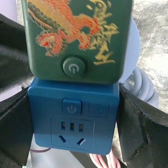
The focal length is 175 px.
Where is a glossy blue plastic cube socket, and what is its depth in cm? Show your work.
Pixel: (73, 136)
Endpoints: (31, 114), (115, 119)
Size in pixels = √((115 − 31)² + (119 − 114)²) = 84 px
Real size ≈ 5.7 cm
Depth = focal length × real size ÷ size in pixels = 175 × 5.7 ÷ 84 = 11.9 cm
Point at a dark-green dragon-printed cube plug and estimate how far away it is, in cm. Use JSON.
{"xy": [76, 30], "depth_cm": 9.1}
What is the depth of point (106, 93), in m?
0.107
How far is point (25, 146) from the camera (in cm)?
11.1
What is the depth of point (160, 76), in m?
0.274
